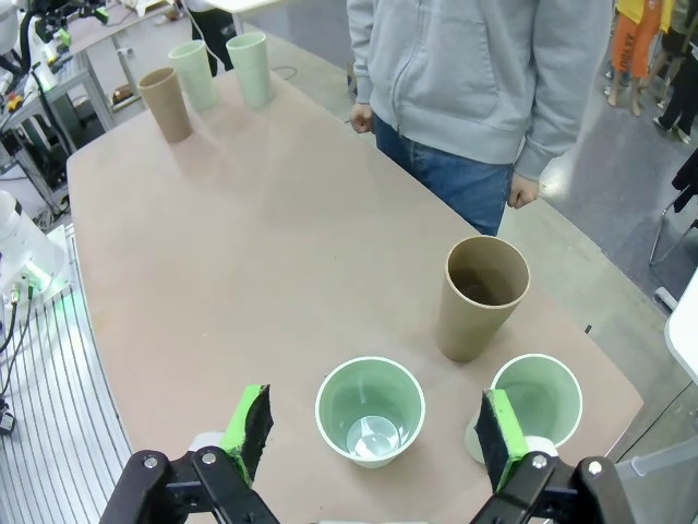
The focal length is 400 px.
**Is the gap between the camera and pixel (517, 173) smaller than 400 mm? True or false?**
false

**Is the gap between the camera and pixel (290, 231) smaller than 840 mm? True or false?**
true

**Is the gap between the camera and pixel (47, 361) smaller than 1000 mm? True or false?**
true

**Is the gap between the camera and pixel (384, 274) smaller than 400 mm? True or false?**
false

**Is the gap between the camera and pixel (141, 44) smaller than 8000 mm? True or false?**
true

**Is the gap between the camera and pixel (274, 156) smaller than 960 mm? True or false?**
true

